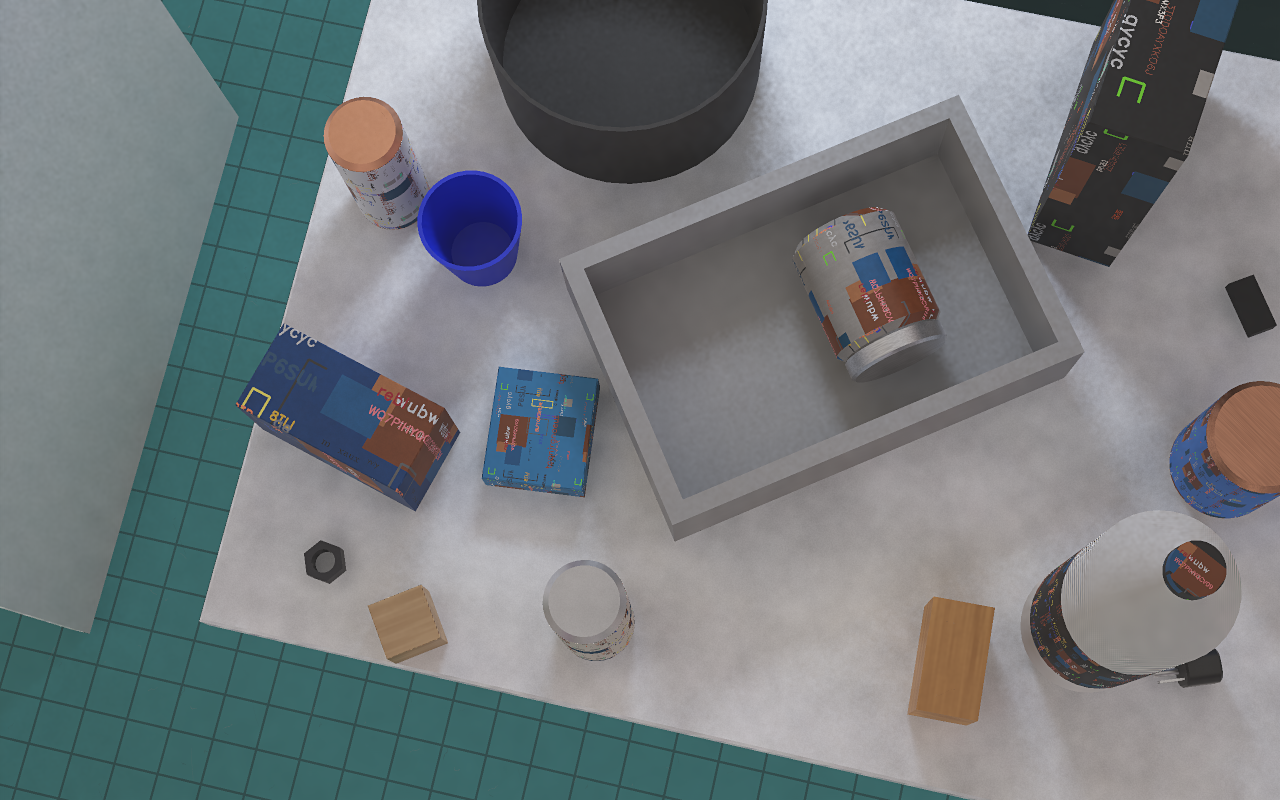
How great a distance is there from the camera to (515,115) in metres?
1.368

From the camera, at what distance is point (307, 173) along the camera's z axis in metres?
2.097

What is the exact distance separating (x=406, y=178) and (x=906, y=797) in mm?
940

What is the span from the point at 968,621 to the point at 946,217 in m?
0.302

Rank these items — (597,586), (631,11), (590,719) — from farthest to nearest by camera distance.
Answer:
(590,719) > (631,11) > (597,586)

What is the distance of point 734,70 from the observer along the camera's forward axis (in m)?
1.396

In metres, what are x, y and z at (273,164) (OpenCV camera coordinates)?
(-0.407, -0.262, 2.101)

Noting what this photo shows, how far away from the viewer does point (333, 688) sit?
1.971 m

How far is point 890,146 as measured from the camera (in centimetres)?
131.3

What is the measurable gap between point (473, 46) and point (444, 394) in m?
0.267

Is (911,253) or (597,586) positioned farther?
(911,253)

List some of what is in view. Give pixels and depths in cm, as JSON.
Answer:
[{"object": "jar", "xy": [869, 293], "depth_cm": 127.6}, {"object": "nut", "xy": [314, 555], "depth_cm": 132.2}]

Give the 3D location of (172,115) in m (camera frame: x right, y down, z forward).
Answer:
(-0.473, -0.288, 1.912)

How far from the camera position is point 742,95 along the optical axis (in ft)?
4.369

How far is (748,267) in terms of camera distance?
136.4 cm

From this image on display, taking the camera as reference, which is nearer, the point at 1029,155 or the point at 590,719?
the point at 1029,155

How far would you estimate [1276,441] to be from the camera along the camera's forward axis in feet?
3.982

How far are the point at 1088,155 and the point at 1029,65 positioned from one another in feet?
0.755
